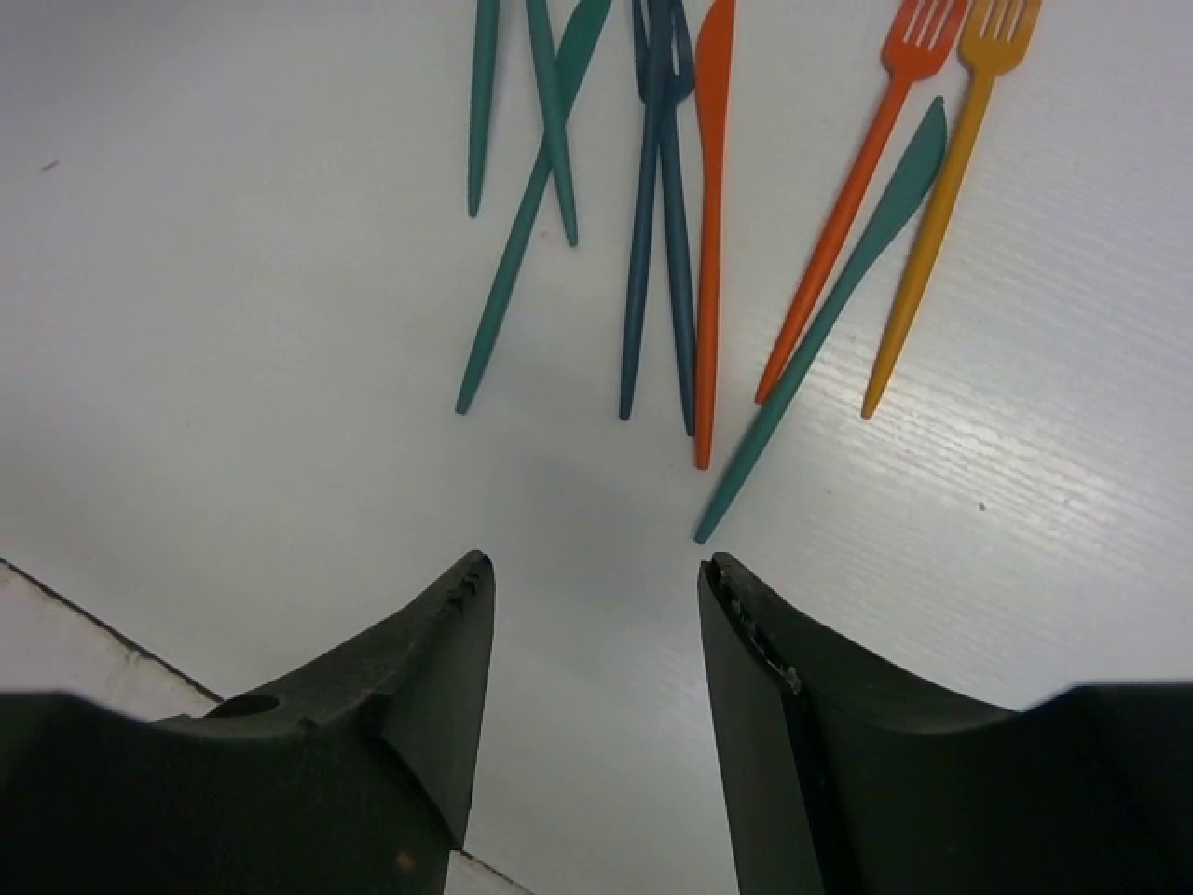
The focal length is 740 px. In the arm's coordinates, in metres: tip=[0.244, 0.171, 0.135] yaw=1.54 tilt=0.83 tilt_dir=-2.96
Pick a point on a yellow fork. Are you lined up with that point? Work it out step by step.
Yellow fork: pixel (1000, 27)
Where the gripper would land if lowered vertically: (684, 498)
Error right in the picture ≈ 0.116 m
Error up in the picture ≈ 0.171 m
Picture right, in the arm's axes = (cos(yaw), sin(yaw)) = (cos(1.54), sin(1.54)) = (0.031, 1.000)
Picture up, in the arm's axes = (-sin(yaw), cos(yaw)) = (-1.000, 0.031)
Move = error right × picture right + error up × picture up = 0.116 × (0.031, 1.000) + 0.171 × (-1.000, 0.031) = (-0.167, 0.121) m
Target = tip + move = (0.244, 0.171) + (-0.167, 0.121) = (0.077, 0.292) m
Length of the move = √((-0.167)² + 0.121²) = 0.206 m
Lined up (within 0.02 m)? 0.206 ≥ 0.02, so no
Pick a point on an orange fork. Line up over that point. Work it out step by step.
Orange fork: pixel (921, 38)
Where the gripper would land if lowered vertically: (684, 498)
Error right in the picture ≈ 0.090 m
Error up in the picture ≈ 0.170 m
Picture right, in the arm's axes = (cos(yaw), sin(yaw)) = (cos(1.54), sin(1.54)) = (0.031, 1.000)
Picture up, in the arm's axes = (-sin(yaw), cos(yaw)) = (-1.000, 0.031)
Move = error right × picture right + error up × picture up = 0.090 × (0.031, 1.000) + 0.170 × (-1.000, 0.031) = (-0.167, 0.095) m
Target = tip + move = (0.244, 0.171) + (-0.167, 0.095) = (0.077, 0.266) m
Length of the move = √((-0.167)² + 0.095²) = 0.192 m
Lined up already (within 0.02 m)? 0.192 ≥ 0.02, so no
